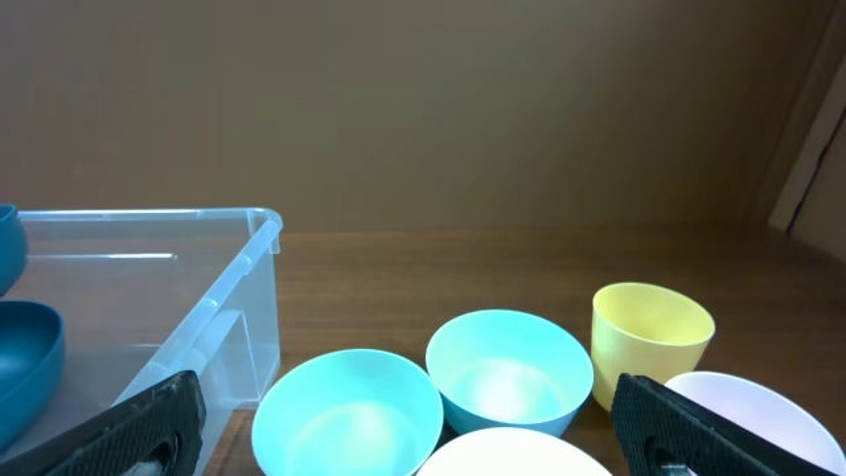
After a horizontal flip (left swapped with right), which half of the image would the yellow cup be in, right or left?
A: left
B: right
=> A: left
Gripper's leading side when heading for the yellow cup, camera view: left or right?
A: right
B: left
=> A: right
